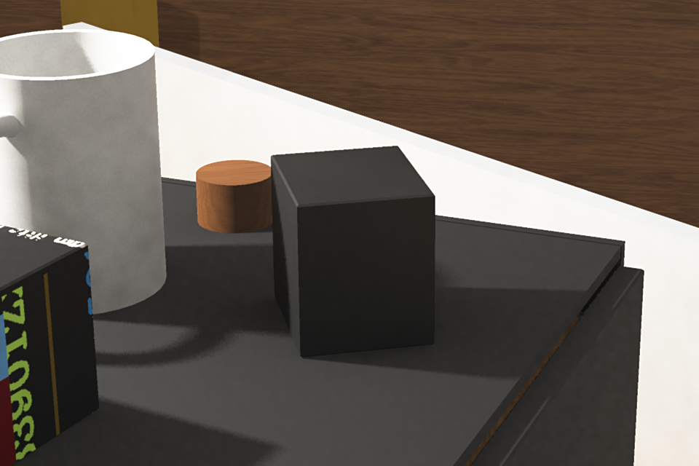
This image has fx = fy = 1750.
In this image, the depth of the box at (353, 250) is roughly 67.0 cm.
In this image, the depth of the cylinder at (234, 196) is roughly 80.1 cm.
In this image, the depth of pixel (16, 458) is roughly 60.4 cm.
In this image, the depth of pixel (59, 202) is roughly 70.3 cm.
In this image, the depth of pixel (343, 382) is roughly 66.1 cm.
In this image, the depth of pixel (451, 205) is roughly 123.5 cm.
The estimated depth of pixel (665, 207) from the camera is 282.9 cm.
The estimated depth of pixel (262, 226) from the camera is 81.2 cm.
